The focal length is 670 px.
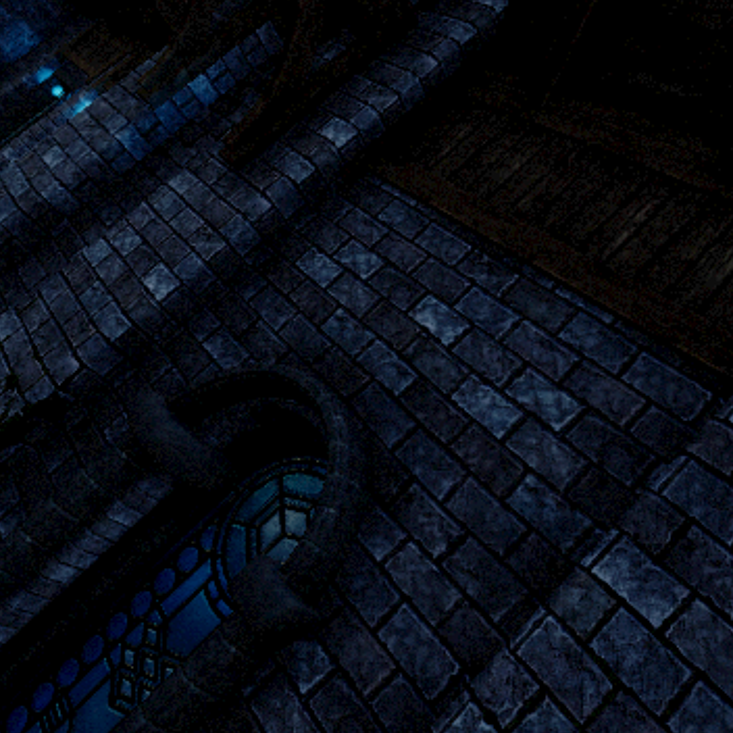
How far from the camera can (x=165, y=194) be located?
467 cm

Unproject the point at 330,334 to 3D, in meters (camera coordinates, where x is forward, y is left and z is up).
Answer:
(3.77, 0.19, 0.19)

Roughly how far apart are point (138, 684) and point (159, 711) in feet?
3.34

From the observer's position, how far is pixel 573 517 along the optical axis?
2714 mm

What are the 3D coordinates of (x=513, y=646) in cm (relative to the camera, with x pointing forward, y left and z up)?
(231, -51, -94)

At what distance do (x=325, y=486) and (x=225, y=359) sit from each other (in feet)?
4.46

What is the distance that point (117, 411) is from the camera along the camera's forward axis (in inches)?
162

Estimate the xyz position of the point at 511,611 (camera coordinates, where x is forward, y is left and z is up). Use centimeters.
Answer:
(263, -57, -94)

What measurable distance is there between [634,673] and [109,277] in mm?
3707

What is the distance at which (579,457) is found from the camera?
2829mm

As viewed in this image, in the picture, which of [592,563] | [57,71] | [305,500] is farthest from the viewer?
[57,71]

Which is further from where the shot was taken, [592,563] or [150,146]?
[150,146]

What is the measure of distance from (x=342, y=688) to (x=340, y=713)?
0.28ft

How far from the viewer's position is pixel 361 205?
167 inches

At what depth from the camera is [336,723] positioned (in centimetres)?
269

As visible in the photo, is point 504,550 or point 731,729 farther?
point 504,550

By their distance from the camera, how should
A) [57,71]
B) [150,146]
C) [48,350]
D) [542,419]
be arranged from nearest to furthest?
[542,419] → [48,350] → [150,146] → [57,71]

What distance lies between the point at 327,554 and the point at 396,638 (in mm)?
432

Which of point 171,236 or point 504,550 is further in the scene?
point 171,236

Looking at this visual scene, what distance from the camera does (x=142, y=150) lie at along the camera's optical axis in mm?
5648

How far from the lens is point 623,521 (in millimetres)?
2374

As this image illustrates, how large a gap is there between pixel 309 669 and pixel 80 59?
16440 mm

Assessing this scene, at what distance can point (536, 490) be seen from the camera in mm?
2832
